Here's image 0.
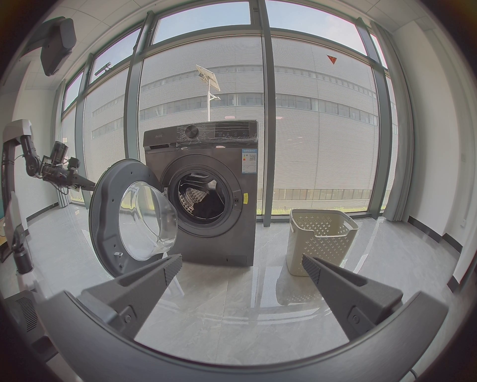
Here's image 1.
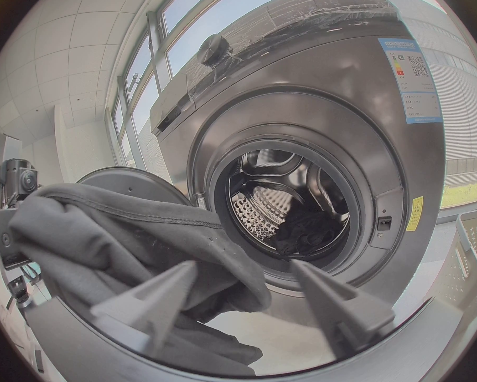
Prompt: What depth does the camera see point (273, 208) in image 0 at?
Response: Roughly 127.8 centimetres.

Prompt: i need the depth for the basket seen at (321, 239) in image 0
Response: 54.8 centimetres from the camera.

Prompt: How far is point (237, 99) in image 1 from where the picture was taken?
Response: Around 18.4 centimetres.

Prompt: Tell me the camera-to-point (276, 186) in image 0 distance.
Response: Roughly 120.3 centimetres.

